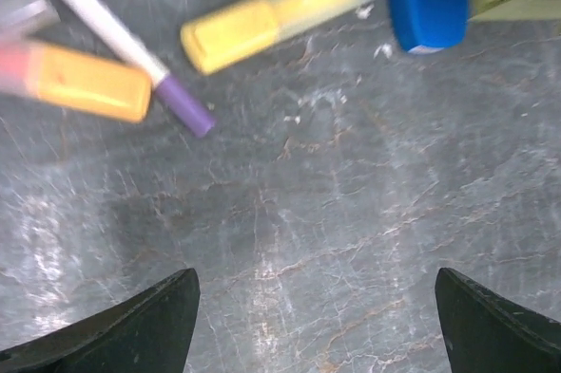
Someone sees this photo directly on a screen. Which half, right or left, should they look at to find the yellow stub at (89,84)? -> Left.
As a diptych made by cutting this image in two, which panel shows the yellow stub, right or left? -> Left.
